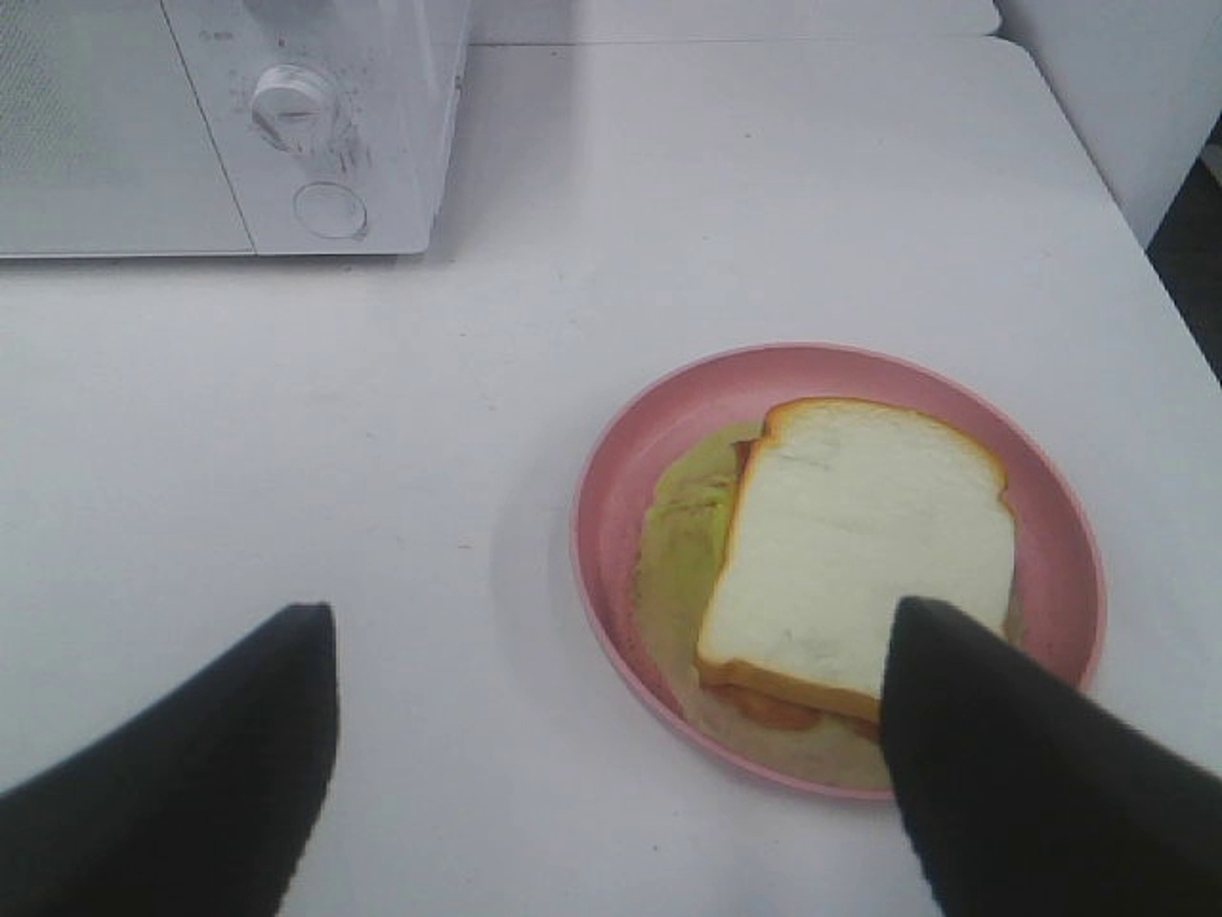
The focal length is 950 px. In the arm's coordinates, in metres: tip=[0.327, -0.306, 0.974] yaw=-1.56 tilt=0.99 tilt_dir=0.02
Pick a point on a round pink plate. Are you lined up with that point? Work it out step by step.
Round pink plate: pixel (596, 518)
Where the gripper would land, going straight down: below the picture
Offset right in the picture ~ 0.001 m
Offset up in the picture ~ 0.158 m
Picture right, in the arm's axes = (cos(yaw), sin(yaw)) = (cos(-1.56), sin(-1.56)) = (0.011, -1.000)
Picture up, in the arm's axes = (-sin(yaw), cos(yaw)) = (1.000, 0.011)
Move = offset right * picture right + offset up * picture up = 0.001 * (0.011, -1.000) + 0.158 * (1.000, 0.011) = (0.158, 0.001) m
New position = tip + move = (0.327, -0.306) + (0.158, 0.001) = (0.485, -0.305) m
Length of the move = sqrt(0.158**2 + 0.001**2) = 0.158 m
Lined up (within 0.02 m)? 0.158 >= 0.02, so no
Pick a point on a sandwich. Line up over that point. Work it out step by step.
Sandwich: pixel (860, 545)
Where the gripper would land, going straight down: below the picture
Offset right in the picture ~ 0.098 m
Offset up in the picture ~ 0.127 m
Picture right, in the arm's axes = (cos(yaw), sin(yaw)) = (cos(-1.56), sin(-1.56)) = (0.011, -1.000)
Picture up, in the arm's axes = (-sin(yaw), cos(yaw)) = (1.000, 0.011)
Move = offset right * picture right + offset up * picture up = 0.098 * (0.011, -1.000) + 0.127 * (1.000, 0.011) = (0.128, -0.097) m
New position = tip + move = (0.327, -0.306) + (0.128, -0.097) = (0.455, -0.403) m
Length of the move = sqrt(0.128**2 + (-0.097)**2) = 0.161 m
Lined up before moving (within 0.02 m)? 0.161 >= 0.02, so no
